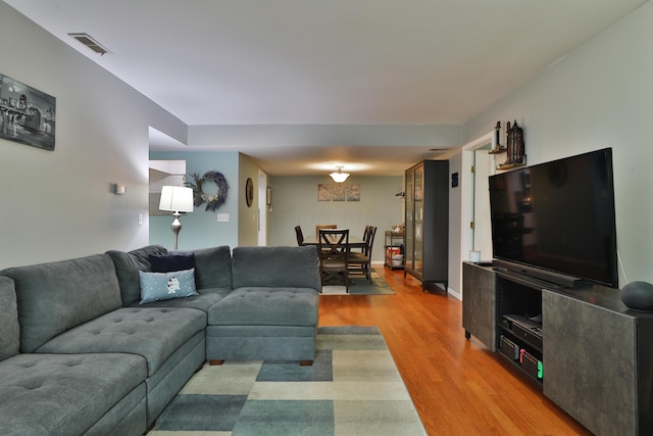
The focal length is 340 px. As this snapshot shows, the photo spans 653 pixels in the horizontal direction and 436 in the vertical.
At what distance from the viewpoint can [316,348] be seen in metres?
2.95

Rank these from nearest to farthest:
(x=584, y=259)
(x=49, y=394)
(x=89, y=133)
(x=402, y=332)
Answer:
1. (x=49, y=394)
2. (x=584, y=259)
3. (x=89, y=133)
4. (x=402, y=332)

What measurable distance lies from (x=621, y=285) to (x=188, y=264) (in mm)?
3193

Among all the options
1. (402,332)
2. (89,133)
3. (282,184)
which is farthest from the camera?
(282,184)

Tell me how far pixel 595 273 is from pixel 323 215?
6.71m

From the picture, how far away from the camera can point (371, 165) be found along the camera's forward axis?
260 inches

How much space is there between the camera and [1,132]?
78.1 inches

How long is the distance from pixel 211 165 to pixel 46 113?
276 centimetres

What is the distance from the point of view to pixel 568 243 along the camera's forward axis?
2113mm

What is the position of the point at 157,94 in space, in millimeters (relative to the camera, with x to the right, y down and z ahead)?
(-1730, -1265, 3529)

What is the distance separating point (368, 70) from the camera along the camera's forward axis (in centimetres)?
288

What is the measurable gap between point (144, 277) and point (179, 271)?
11.6 inches

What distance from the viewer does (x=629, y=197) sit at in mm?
2043

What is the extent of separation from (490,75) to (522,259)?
158 centimetres

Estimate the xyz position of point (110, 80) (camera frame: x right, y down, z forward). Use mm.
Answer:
(-1888, -1205, 3014)

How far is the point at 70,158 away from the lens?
2557 mm

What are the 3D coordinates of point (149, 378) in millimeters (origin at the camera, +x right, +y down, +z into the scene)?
(-939, 850, 1828)

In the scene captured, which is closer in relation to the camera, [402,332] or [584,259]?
[584,259]

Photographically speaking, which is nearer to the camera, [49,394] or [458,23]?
[49,394]

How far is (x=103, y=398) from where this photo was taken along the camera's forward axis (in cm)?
144

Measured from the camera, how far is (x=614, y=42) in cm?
214

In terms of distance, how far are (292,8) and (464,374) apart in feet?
8.89
